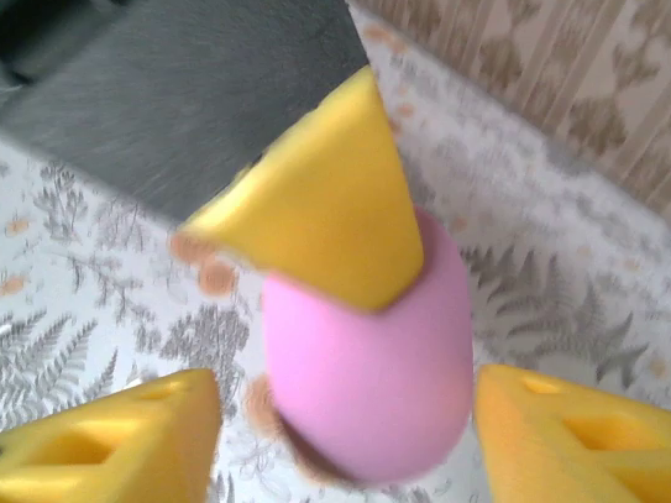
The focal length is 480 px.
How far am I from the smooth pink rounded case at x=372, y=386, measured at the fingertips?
6 millimetres

